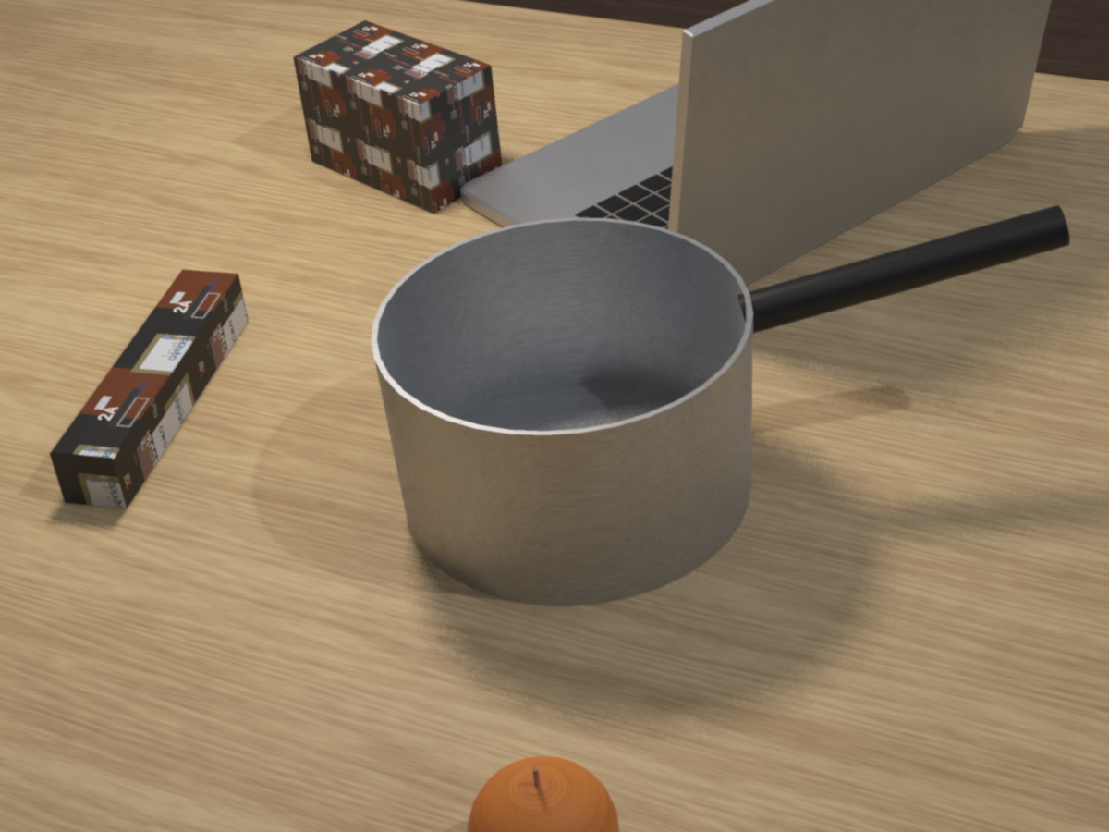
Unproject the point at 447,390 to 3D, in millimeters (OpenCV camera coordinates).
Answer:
(-62, -15, 1088)

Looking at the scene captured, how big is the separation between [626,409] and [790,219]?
184mm

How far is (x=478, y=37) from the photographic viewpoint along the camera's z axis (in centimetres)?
152.0

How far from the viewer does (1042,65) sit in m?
2.900

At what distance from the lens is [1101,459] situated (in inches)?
40.76

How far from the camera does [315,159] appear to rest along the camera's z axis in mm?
1372

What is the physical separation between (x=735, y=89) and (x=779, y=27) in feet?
0.140

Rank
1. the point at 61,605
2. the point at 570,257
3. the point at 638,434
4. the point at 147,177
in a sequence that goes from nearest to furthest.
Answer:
the point at 638,434
the point at 61,605
the point at 570,257
the point at 147,177

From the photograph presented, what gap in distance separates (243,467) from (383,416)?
89mm

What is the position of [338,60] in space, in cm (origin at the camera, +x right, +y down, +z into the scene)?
(-15.1, -24.8, 131.4)

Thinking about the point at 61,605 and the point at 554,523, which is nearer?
the point at 554,523

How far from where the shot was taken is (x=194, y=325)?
114.8cm

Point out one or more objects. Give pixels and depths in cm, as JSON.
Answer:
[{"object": "laptop", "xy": [790, 125], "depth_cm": 113.1}]

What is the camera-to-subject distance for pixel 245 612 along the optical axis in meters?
0.993

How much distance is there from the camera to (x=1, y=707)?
95.1 centimetres

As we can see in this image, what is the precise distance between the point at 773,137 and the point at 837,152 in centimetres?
7.2

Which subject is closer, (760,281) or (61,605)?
(61,605)

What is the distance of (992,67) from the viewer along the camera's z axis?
1245 mm
